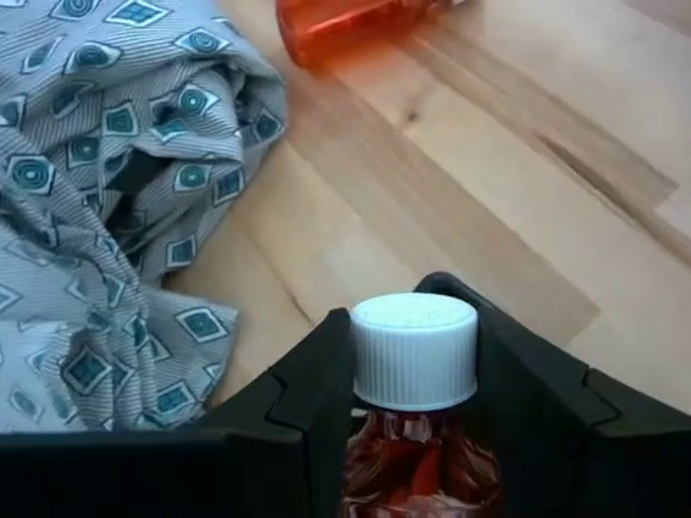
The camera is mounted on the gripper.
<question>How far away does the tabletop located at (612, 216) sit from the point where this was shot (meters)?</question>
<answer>0.190 m</answer>
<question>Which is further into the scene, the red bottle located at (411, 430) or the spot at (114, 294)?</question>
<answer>The spot at (114, 294)</answer>
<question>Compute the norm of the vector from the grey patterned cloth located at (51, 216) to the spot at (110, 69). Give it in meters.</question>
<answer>0.064 m</answer>
